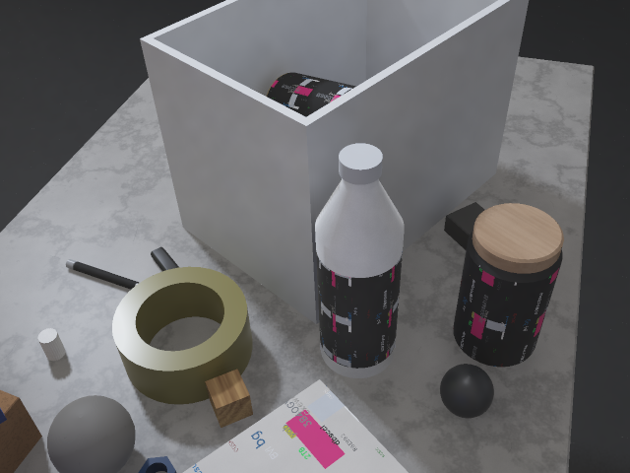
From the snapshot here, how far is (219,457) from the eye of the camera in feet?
1.66

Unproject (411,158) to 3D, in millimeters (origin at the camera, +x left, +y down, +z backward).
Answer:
(-88, -71, -614)

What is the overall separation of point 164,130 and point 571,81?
576 millimetres

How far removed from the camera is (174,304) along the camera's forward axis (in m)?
0.62

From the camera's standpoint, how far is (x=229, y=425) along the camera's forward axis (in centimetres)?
55.5

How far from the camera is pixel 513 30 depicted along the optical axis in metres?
0.64

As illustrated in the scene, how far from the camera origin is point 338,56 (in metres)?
0.78

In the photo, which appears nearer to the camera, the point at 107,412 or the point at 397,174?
the point at 107,412

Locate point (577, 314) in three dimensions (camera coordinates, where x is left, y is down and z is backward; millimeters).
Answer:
(-243, 73, -627)

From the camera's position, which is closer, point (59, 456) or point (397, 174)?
point (59, 456)

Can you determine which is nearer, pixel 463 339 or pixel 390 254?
pixel 390 254

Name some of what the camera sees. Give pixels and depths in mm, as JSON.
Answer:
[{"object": "jar", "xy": [507, 283], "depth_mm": 510}, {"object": "pen", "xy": [100, 274], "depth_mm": 673}]

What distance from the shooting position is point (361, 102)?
514 mm

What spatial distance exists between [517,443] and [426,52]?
0.32m

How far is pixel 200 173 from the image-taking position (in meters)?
0.64

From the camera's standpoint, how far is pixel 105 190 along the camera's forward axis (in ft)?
2.57

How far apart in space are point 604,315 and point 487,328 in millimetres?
1243

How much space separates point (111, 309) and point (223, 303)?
0.13 meters
